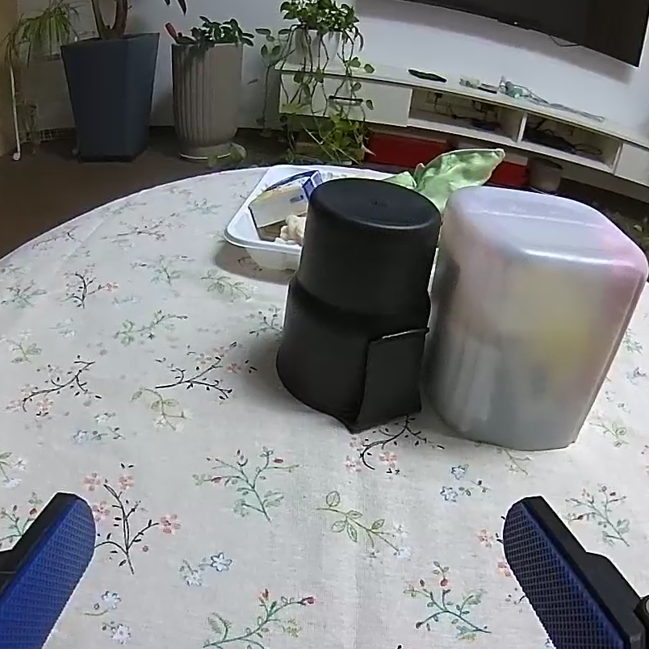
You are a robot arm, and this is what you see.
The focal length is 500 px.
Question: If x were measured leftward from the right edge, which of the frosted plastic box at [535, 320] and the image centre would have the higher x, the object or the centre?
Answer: the centre

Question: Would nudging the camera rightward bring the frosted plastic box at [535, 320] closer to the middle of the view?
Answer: yes

